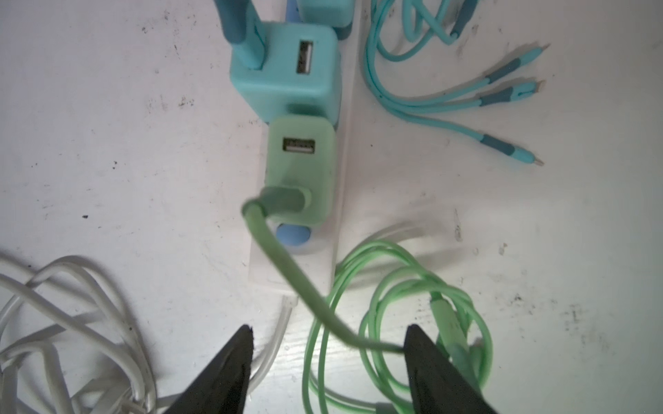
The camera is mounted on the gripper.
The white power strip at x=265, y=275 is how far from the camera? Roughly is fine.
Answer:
Close to 138 millimetres.
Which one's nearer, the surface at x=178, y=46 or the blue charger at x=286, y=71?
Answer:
Looks like the blue charger at x=286, y=71.
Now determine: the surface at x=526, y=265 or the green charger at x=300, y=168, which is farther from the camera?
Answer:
The surface at x=526, y=265 is the more distant one.
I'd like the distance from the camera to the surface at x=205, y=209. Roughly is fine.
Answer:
Looks like 169 millimetres.
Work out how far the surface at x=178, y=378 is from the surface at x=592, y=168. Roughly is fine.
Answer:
Around 323 millimetres, point to point.
